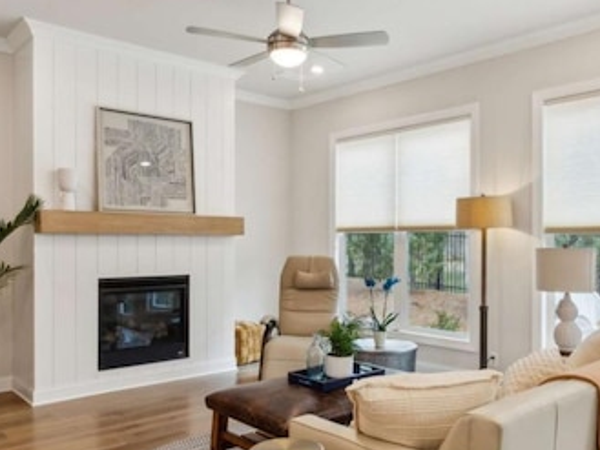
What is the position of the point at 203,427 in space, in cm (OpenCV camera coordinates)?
(-65, 137, 379)

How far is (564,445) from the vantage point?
66.4 inches

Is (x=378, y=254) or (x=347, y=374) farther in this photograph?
(x=378, y=254)

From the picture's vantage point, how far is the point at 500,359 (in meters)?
4.56

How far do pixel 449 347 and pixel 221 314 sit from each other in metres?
2.15

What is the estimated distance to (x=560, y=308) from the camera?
3.59 metres

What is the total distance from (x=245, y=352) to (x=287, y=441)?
12.9 feet

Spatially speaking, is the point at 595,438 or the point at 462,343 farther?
the point at 462,343

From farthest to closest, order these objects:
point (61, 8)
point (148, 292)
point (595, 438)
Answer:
point (148, 292) → point (61, 8) → point (595, 438)

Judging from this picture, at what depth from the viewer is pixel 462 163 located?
16.5ft

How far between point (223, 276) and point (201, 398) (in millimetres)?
1312

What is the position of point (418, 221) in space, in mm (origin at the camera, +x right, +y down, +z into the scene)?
(1141, -27, 5374)

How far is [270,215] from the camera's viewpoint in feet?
21.7

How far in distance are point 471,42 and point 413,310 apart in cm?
248

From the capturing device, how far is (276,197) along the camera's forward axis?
667 cm

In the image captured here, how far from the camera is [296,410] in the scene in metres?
2.68

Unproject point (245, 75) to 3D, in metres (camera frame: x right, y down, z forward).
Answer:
(-0.54, -1.49, 5.79)

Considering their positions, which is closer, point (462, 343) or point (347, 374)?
point (347, 374)

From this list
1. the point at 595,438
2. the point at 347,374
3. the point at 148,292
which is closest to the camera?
the point at 595,438

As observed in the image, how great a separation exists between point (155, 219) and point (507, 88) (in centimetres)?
314

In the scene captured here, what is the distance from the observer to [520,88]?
179 inches

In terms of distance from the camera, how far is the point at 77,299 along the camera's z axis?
15.2ft

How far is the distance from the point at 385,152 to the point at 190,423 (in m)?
3.24
